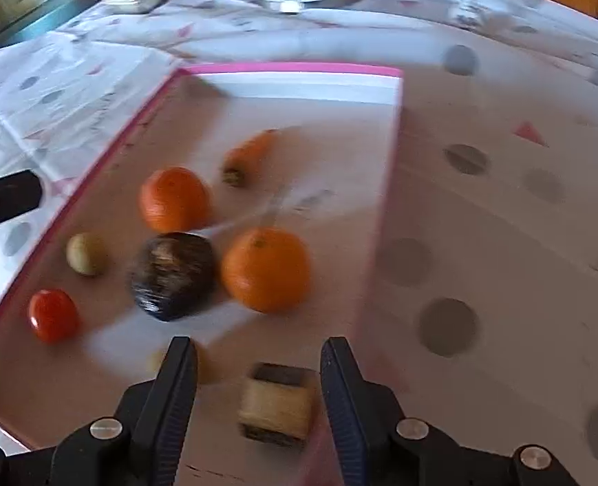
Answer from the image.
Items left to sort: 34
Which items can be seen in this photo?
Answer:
Box, oranges, carrot, tomato, dark round object, block, patterned cloth, gripper
distance camera the pink tray seen at (x=295, y=70)
Use cm. Number only.
Answer:
30.4
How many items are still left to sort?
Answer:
34 items
Which one is closer up, the striped block seen at (x=276, y=409) or the table seen at (x=577, y=182)?
Answer:
striped block
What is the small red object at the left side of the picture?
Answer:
It looks like a small red tomato.
If I'm looking through this camera, how far away is point (x=360, y=247)? Use cm. Number only.
Answer:
22.5
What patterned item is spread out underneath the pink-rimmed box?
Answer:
A pale spotted cloth
